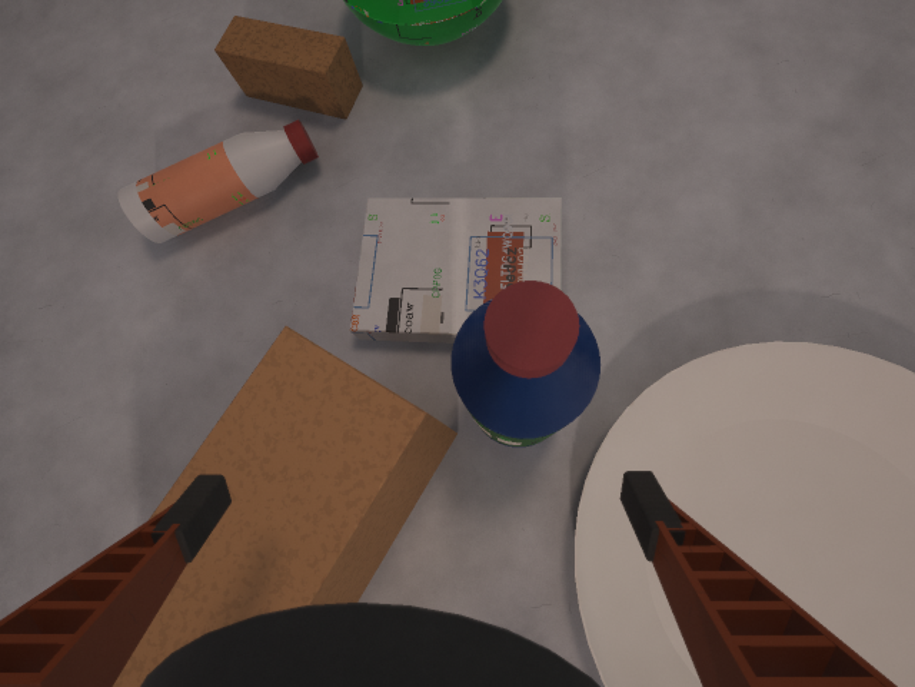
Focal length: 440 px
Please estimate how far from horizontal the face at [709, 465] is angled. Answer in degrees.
0
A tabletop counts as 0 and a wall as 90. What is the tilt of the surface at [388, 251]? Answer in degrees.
0
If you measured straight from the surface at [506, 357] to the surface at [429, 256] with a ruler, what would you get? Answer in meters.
0.19
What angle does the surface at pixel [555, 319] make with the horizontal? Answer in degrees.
0
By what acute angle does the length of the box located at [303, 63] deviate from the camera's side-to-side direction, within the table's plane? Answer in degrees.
20
